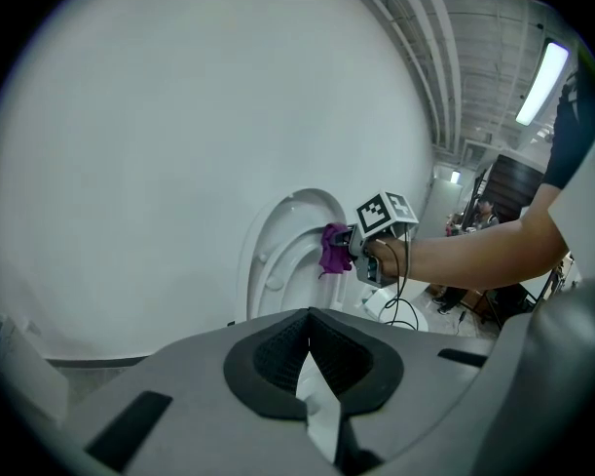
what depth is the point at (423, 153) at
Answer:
67.9 inches
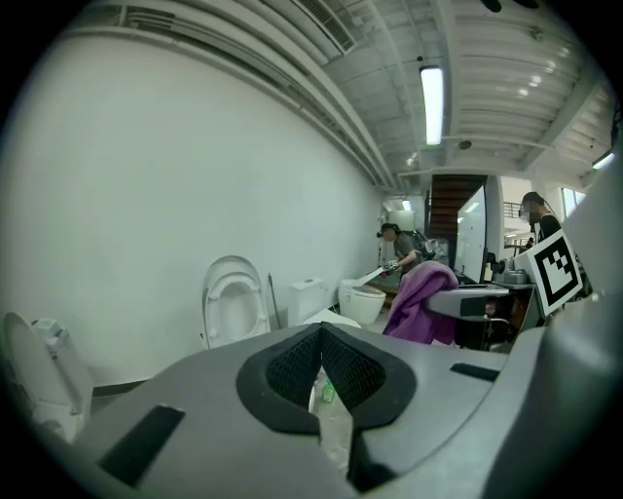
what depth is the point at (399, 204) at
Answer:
180.7 inches
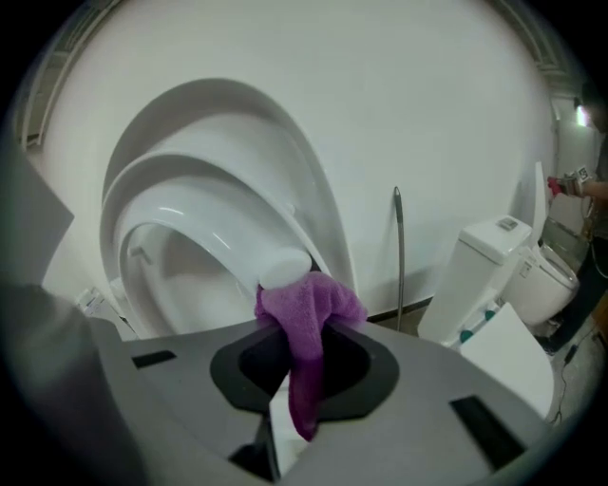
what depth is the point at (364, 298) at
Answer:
26.6 inches
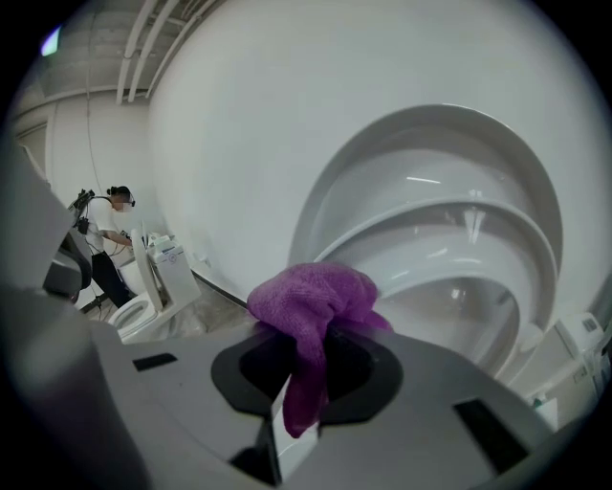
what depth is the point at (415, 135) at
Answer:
4.2 inches
